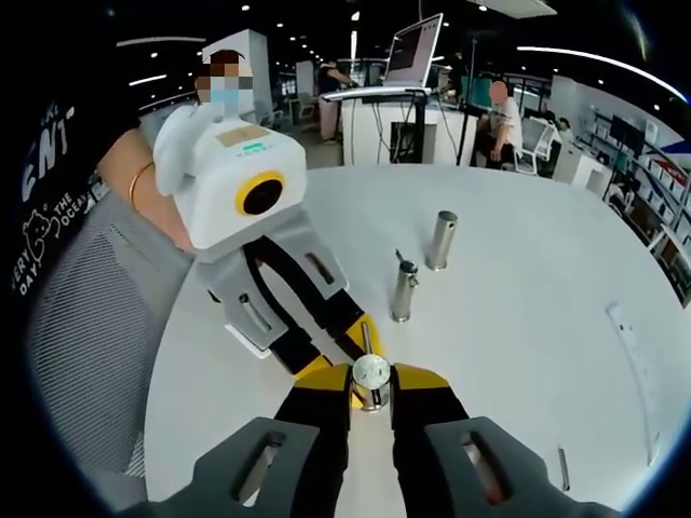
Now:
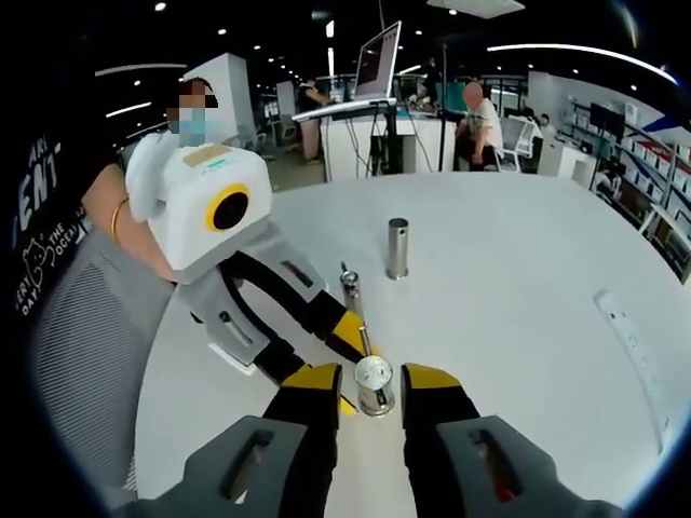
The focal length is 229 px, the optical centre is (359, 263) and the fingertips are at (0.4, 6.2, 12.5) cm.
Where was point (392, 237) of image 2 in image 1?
[439, 228]
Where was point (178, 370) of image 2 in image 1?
[192, 353]
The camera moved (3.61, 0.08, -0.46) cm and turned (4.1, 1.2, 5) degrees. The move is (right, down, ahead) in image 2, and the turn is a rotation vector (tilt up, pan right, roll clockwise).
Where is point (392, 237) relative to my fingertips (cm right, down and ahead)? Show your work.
In image 1: (439, 228)
Lens distortion: too large to triangulate
Estimated depth ~ 21.7 cm
Right of the camera = (x - centre x) * depth / focal length = (392 - 359) * 21.7 / 229 = 3.1 cm
Down from the camera = (y - centre y) * depth / focal length = (237 - 263) * 21.7 / 229 = -2.5 cm
Offset = (right, down, depth) - fingertips = (3.1, -2.5, 21.7) - (0.4, 6.2, 12.5) = (2.7, -8.7, 9.2) cm
Would the fingertips close on that exact spot? no
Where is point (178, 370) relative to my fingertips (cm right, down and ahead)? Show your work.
In image 1: (192, 353)
Lens distortion: too large to triangulate
Estimated depth ~ 16.2 cm
Right of the camera ~ -18.9 cm
Down from the camera ~ 11.2 cm
Offset = (right, down, depth) - fingertips = (-18.9, 11.2, 16.2) - (0.4, 6.2, 12.5) = (-19.3, 5.0, 3.7) cm
Would the fingertips close on that exact spot? no
